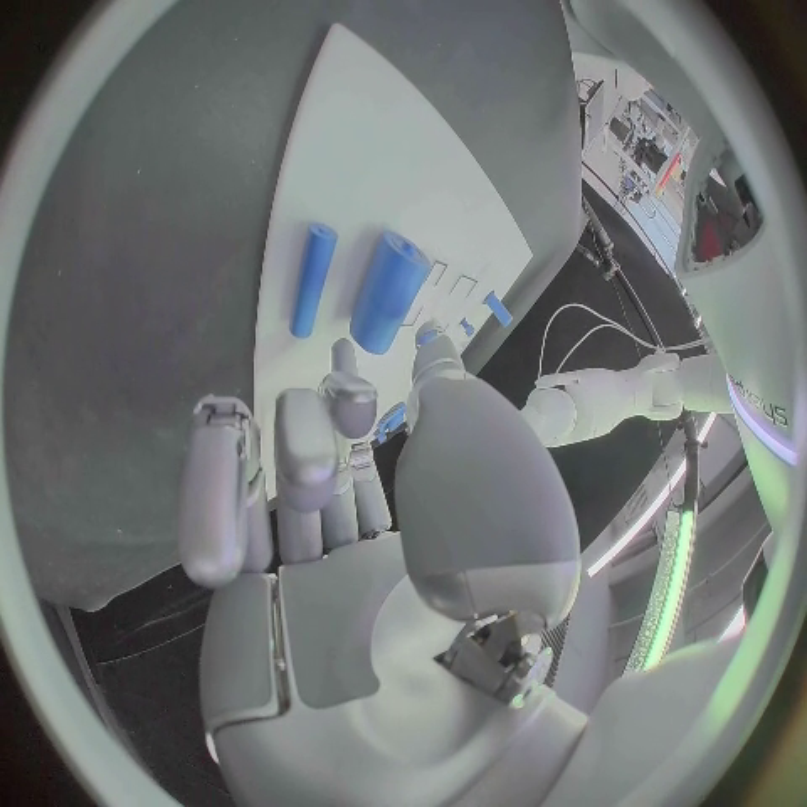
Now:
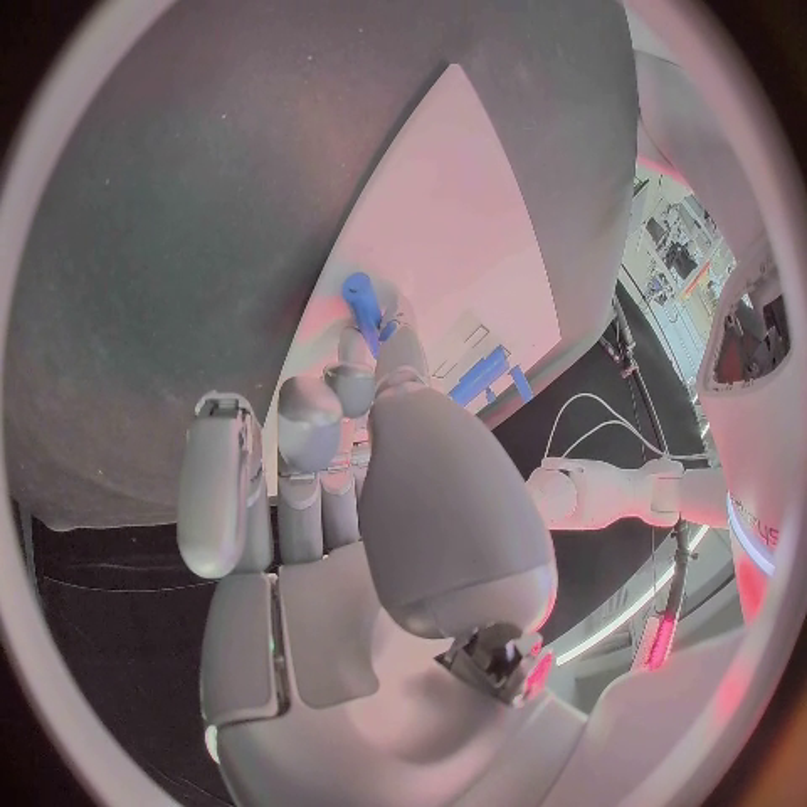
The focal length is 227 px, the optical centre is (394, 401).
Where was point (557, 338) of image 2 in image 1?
[528, 256]
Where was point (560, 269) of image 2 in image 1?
[512, 184]
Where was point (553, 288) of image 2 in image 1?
[509, 205]
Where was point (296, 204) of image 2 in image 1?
[222, 214]
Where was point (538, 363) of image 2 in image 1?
[514, 286]
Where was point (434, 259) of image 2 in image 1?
[369, 213]
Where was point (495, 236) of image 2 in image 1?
[428, 170]
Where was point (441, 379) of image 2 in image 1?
[411, 326]
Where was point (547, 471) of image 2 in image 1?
[542, 391]
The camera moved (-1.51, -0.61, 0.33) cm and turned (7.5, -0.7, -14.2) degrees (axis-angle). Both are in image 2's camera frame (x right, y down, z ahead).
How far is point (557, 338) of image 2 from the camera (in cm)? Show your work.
Same point in image 1: (528, 256)
Lens distortion: too large to triangulate
Depth ≈ 31.6 cm
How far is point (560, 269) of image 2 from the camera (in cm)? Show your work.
Same point in image 1: (512, 184)
Lens distortion: too large to triangulate
Depth ≈ 17.2 cm
